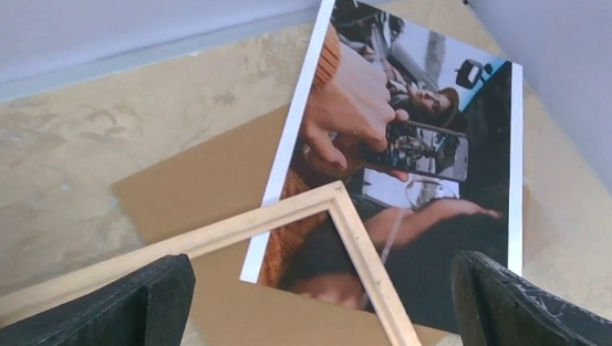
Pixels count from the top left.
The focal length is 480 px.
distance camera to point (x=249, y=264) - 46.1 centimeters
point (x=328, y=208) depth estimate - 50.1 centimeters
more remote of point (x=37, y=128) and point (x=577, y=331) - point (x=37, y=128)
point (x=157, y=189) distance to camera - 47.9 centimeters
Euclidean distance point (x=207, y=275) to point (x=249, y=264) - 4.0 centimeters
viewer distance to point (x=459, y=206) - 53.9 centimeters
